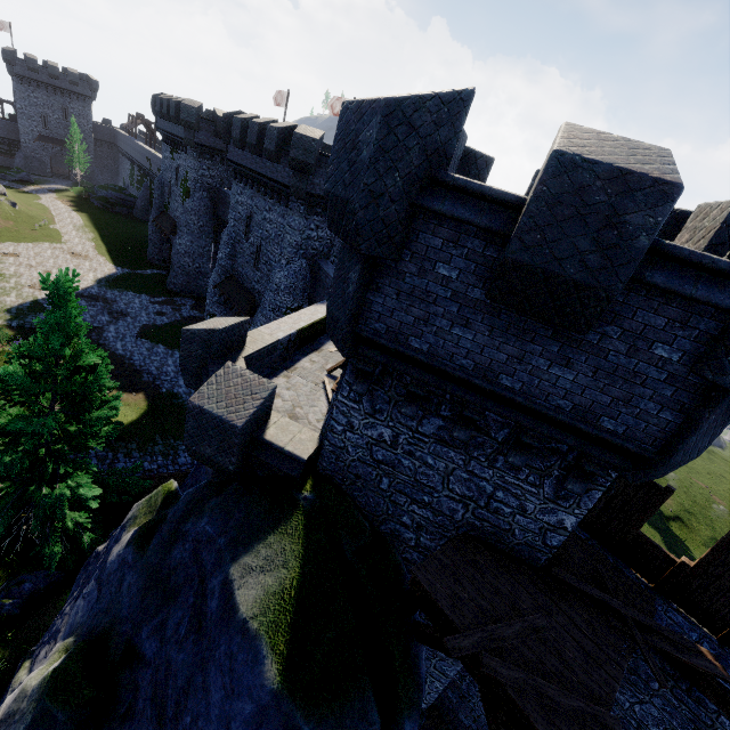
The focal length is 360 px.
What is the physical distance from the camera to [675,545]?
31406mm

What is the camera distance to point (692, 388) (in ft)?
15.5

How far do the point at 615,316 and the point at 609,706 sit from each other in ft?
18.2

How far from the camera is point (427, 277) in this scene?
5.39 metres

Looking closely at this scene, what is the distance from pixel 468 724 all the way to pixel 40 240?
173 ft

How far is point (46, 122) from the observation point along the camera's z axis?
6175 centimetres

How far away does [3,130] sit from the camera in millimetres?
61469

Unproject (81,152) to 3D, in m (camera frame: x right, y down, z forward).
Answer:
(-47.27, -35.48, 60.88)

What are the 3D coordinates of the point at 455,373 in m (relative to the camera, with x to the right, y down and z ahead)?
(1.41, 0.13, 5.68)

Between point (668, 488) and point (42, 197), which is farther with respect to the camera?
point (42, 197)

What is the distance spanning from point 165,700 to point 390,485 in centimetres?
571

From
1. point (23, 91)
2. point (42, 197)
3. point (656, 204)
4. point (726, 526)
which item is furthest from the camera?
point (23, 91)

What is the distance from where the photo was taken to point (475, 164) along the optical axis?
30.2ft

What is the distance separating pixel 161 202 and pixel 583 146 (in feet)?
156

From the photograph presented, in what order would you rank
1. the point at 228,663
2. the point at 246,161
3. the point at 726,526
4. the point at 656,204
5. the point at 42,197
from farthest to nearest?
1. the point at 42,197
2. the point at 726,526
3. the point at 246,161
4. the point at 228,663
5. the point at 656,204

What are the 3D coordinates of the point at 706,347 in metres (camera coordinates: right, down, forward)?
(4.23, -0.22, 4.52)

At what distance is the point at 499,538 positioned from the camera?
279 inches

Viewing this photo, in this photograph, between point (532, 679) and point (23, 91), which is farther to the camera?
point (23, 91)

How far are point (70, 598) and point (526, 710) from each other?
13.1 meters

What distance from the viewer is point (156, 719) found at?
22.3ft

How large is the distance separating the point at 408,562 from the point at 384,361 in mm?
4911

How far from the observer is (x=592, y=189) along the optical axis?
3.96 meters

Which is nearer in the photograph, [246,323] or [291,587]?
[291,587]
